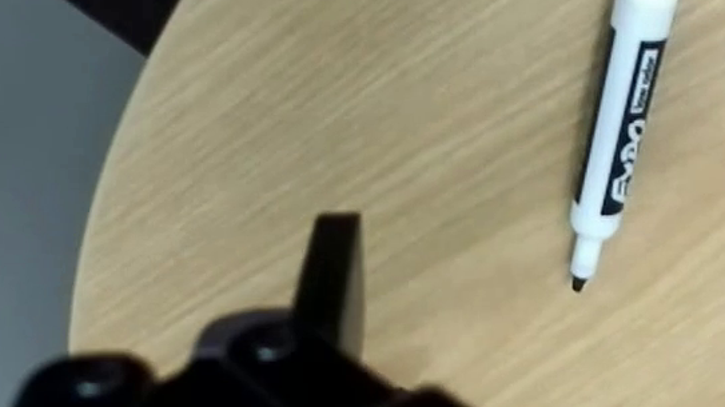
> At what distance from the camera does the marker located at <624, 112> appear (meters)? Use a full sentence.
Seen from the camera, the marker located at <624, 112> lies at a depth of 0.298 meters.
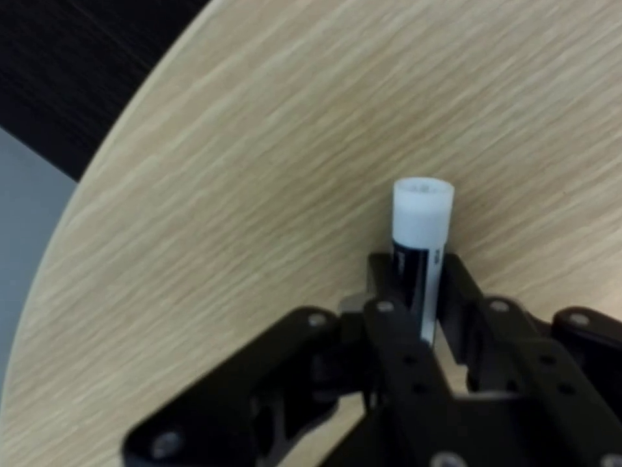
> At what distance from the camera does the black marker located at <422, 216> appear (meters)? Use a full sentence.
Seen from the camera, the black marker located at <422, 216> lies at a depth of 0.142 meters.
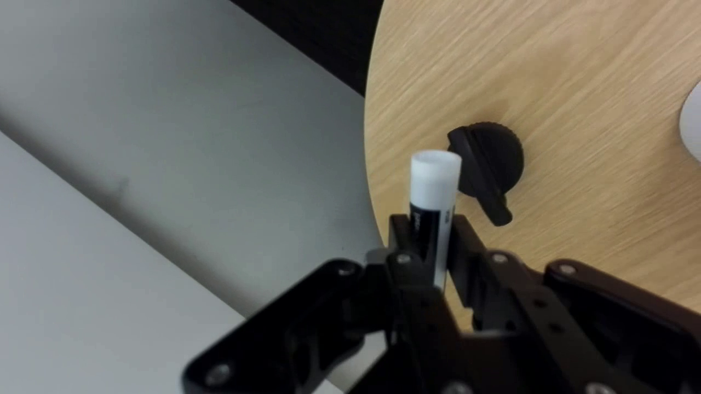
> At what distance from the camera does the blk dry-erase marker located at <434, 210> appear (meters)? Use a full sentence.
Seen from the camera, the blk dry-erase marker located at <434, 210> lies at a depth of 0.150 meters.
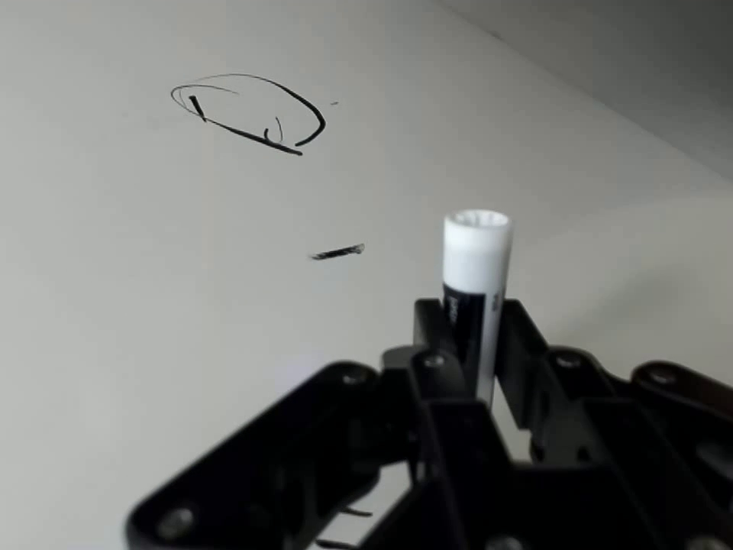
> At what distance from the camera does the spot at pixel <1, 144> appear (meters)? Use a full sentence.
Seen from the camera, the spot at pixel <1, 144> lies at a depth of 0.296 meters.
